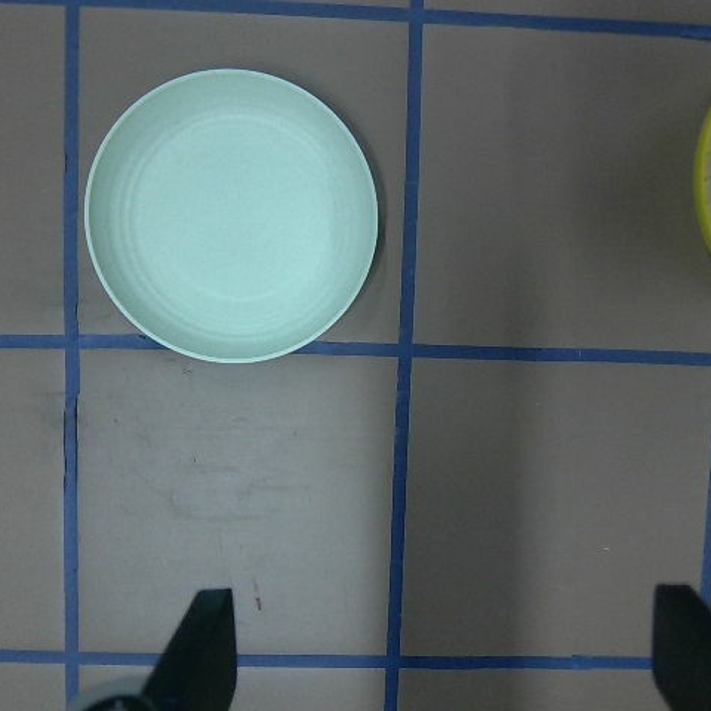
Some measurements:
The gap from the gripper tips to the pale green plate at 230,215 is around 38.7 centimeters.
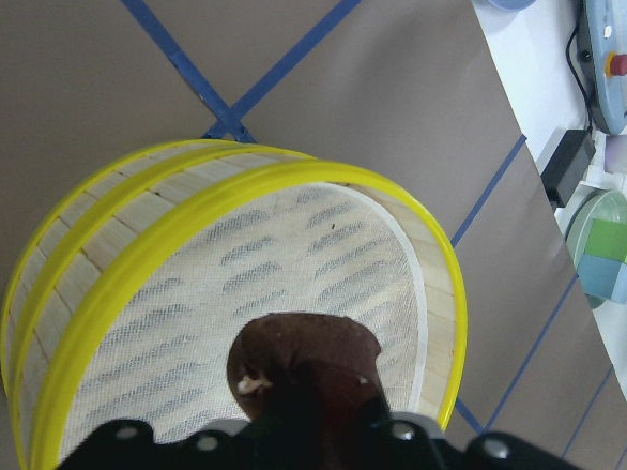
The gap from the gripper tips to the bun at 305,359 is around 3.2 centimeters.
